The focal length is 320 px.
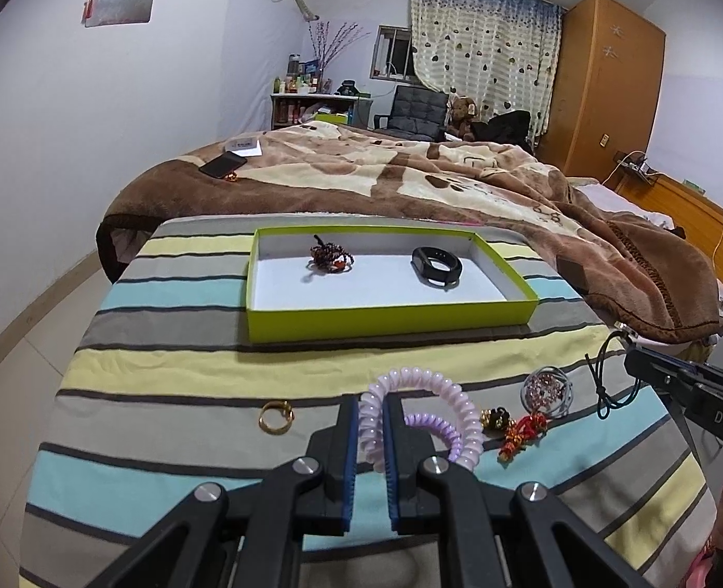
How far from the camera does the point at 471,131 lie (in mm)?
2092

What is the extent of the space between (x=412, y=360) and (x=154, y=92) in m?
1.77

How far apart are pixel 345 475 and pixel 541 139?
2833 mm

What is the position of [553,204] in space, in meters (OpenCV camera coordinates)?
(0.752, -0.368, 1.063)

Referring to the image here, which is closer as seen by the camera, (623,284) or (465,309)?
(465,309)

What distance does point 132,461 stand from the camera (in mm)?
141

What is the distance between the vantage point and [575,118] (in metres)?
1.45

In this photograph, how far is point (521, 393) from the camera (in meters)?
0.23

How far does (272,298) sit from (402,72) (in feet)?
9.13

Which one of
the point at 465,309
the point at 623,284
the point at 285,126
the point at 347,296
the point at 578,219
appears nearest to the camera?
the point at 465,309

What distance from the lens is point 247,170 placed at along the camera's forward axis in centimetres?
79.8

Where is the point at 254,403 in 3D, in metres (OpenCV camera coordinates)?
(-0.072, 0.072, 0.197)

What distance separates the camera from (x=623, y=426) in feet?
0.65

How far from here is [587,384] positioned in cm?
24.0

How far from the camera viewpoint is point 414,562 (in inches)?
4.77

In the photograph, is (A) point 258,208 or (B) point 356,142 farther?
(B) point 356,142

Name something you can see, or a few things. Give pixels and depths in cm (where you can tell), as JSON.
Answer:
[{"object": "beaded bracelet", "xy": [330, 260]}, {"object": "black wristband", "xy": [437, 266], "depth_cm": 36.7}, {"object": "green tray", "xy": [389, 319], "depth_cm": 25.5}, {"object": "gold ring", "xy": [276, 418]}, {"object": "pink coil hair tie", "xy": [428, 387]}, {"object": "striped bedspread", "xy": [165, 369], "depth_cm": 20.5}]

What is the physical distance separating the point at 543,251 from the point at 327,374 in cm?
66.5
